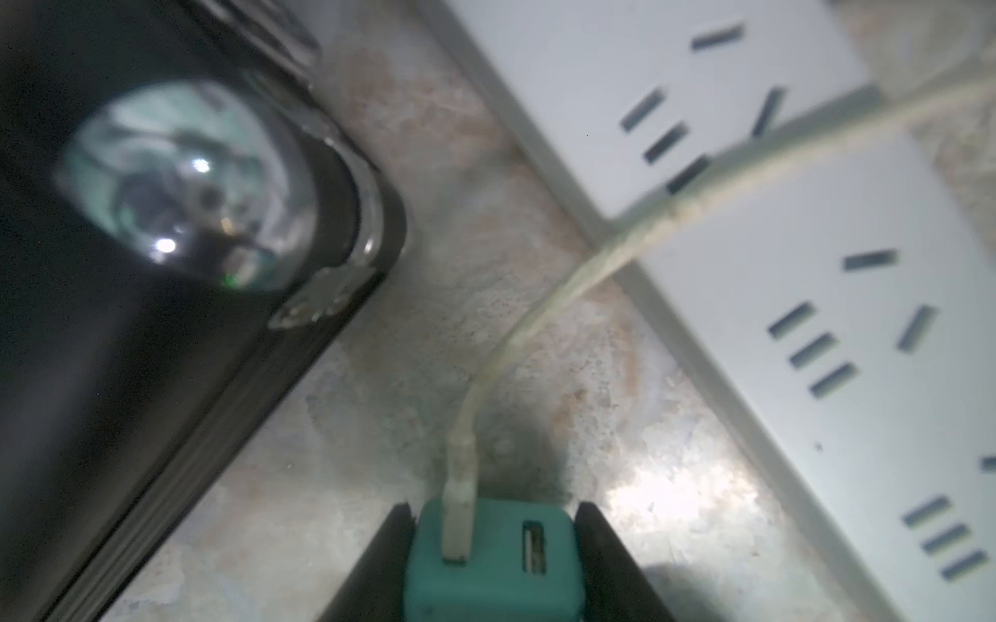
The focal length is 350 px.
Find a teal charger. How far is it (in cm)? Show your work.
Location: (520, 581)
Edges: (408, 560), (580, 560)
Span in the image = 580 - 408 = 172 px
True span: about 3.7 cm
Distance from the camera = focal length * true span / span in the image = 350 * 3.7 / 172 = 7.5 cm
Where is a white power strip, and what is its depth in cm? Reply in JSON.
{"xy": [817, 303], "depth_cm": 6.4}
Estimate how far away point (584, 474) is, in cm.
10.6
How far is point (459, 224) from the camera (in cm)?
9.7
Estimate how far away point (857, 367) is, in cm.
6.6
